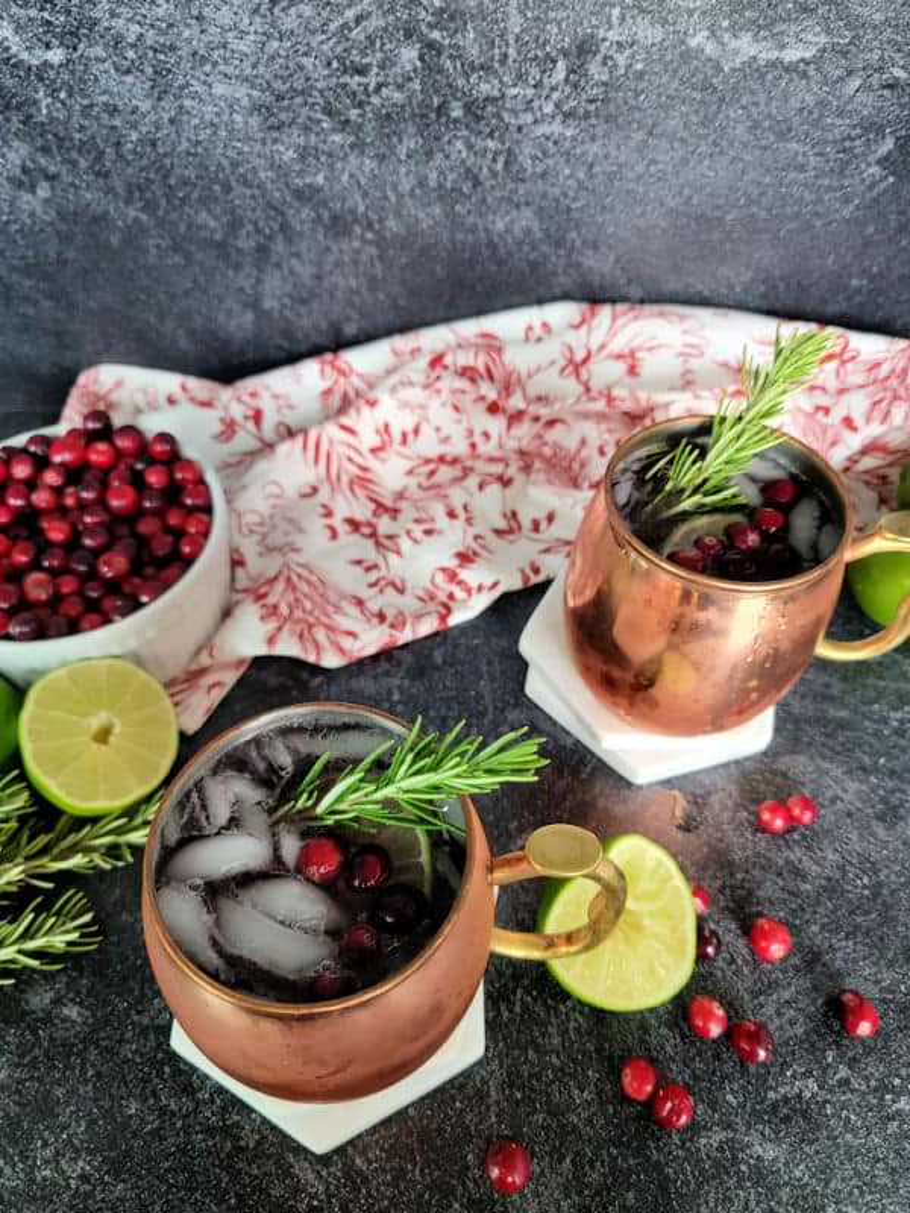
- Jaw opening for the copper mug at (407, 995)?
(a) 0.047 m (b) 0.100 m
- (b) 0.100 m
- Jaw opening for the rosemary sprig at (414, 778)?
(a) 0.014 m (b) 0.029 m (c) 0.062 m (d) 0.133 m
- (b) 0.029 m
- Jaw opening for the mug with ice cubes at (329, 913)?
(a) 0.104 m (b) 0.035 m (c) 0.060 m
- (a) 0.104 m
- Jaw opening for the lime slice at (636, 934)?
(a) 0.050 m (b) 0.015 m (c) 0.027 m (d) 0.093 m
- (a) 0.050 m
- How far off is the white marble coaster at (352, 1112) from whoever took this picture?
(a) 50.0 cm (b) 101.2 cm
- (a) 50.0 cm
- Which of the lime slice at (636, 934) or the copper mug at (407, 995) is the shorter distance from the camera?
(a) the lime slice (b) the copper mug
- (b) the copper mug
